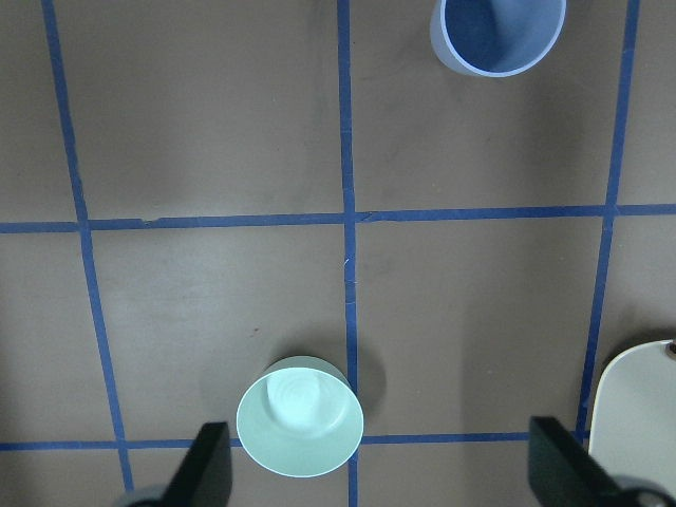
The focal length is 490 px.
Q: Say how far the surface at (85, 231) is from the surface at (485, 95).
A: 377 millimetres
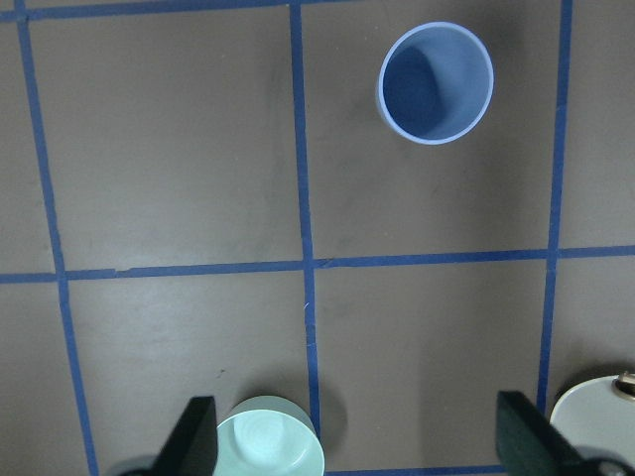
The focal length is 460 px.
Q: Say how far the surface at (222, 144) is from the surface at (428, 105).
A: 188 millimetres
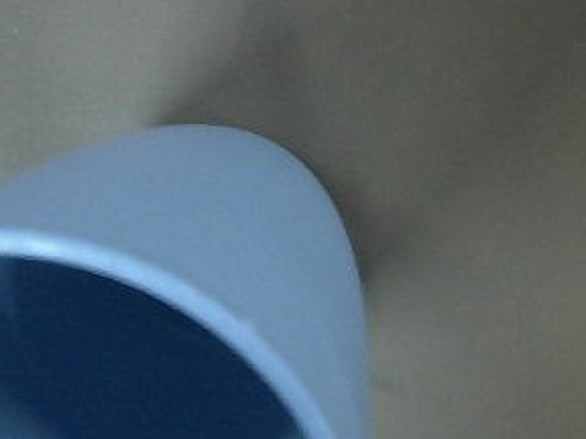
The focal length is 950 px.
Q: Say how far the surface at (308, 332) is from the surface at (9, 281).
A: 74 millimetres
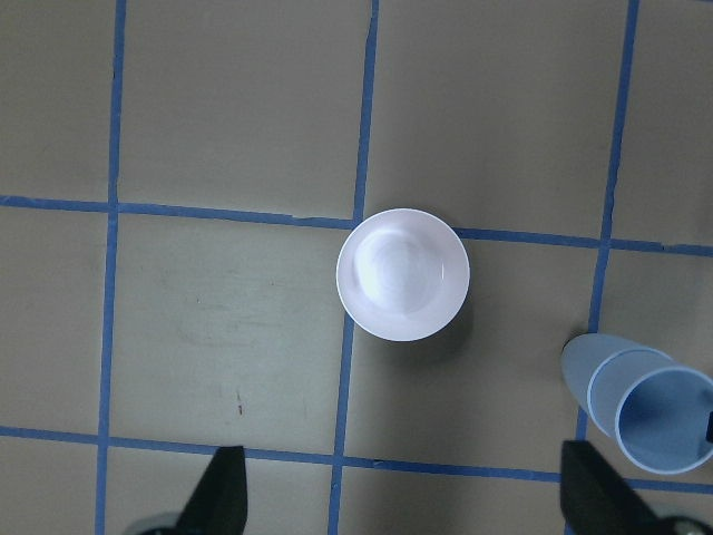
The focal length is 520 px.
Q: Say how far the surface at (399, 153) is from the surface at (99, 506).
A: 474 millimetres
